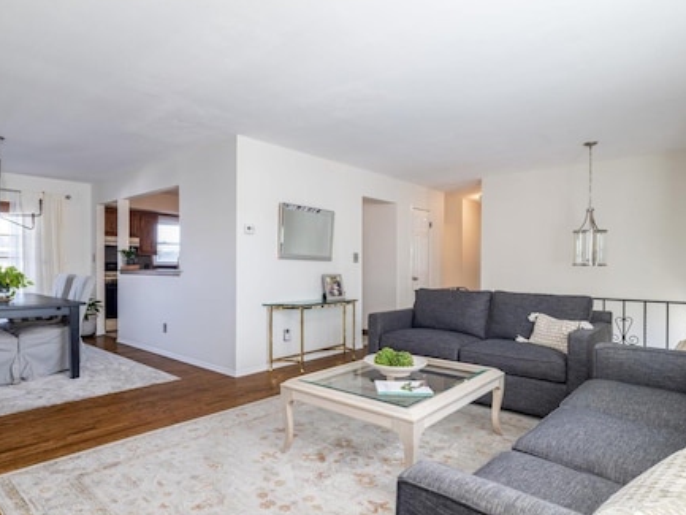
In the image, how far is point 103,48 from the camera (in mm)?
2462

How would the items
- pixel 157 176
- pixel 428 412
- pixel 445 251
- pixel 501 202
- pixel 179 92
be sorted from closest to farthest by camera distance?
1. pixel 428 412
2. pixel 179 92
3. pixel 157 176
4. pixel 501 202
5. pixel 445 251

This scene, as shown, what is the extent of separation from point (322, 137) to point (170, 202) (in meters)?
4.40

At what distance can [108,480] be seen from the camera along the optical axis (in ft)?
6.90

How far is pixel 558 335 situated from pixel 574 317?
314mm

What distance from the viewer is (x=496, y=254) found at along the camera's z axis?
6315 mm

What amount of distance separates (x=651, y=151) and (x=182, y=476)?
18.1 feet

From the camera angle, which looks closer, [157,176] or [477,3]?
[477,3]

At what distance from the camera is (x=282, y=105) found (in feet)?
11.3

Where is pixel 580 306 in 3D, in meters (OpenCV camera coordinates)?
(1.90, 0.41, 3.84)

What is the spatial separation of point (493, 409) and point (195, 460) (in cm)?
185

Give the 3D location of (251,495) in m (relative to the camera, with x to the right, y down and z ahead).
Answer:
(-0.44, 1.12, 2.04)

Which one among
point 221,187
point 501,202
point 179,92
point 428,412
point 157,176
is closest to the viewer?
point 428,412

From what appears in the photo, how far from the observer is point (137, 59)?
2.61 meters

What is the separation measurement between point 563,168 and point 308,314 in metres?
3.60

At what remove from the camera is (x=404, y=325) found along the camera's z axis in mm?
4411

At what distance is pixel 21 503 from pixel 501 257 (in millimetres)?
5784

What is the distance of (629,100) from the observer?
3.58 metres

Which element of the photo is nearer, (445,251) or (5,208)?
(5,208)

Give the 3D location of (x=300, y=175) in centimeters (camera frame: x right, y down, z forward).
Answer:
(-49, -90, 492)

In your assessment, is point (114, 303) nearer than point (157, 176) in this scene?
No

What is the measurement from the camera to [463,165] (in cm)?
568

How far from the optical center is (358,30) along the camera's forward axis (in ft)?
7.91
